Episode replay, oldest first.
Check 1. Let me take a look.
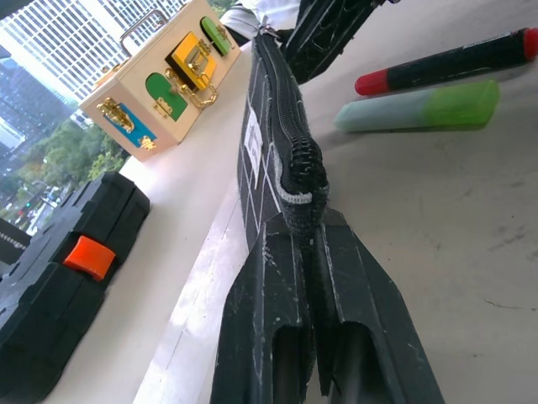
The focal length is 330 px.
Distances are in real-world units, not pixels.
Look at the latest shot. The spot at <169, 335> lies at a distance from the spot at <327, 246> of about eighteen centimetres.
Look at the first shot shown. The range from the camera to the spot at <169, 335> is twenty-one centimetres.
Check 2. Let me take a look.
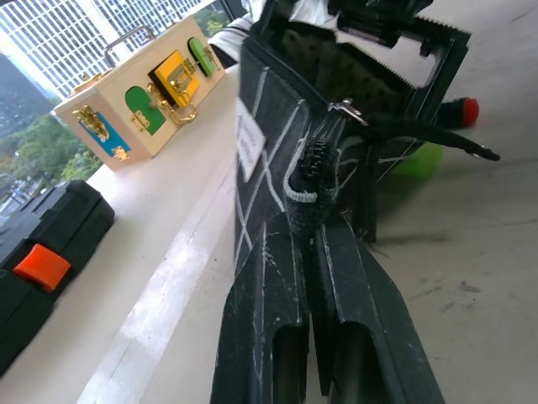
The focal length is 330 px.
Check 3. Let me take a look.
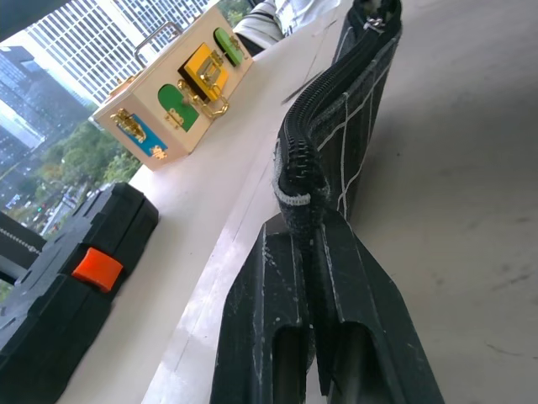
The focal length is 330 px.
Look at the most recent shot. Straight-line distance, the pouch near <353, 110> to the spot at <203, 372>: sixteen centimetres.
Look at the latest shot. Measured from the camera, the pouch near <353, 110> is twelve centimetres away.
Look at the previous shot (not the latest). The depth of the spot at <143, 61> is forty-seven centimetres.
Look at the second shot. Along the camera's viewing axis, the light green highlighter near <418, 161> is nineteen centimetres out.
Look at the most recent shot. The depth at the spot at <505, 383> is eleven centimetres.
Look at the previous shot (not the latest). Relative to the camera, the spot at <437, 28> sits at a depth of fifteen centimetres.
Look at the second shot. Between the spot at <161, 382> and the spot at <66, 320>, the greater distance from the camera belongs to the spot at <66, 320>.
